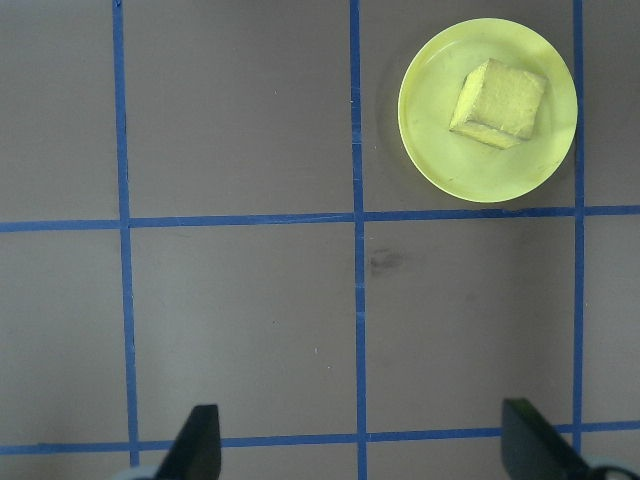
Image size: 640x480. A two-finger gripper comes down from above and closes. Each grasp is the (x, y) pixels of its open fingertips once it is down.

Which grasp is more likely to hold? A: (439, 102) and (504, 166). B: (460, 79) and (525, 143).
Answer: B

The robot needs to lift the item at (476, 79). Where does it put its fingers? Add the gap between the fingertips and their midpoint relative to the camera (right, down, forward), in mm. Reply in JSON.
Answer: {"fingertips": [[475, 149], [504, 60]], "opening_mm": 89, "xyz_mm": [161, -130, 448]}

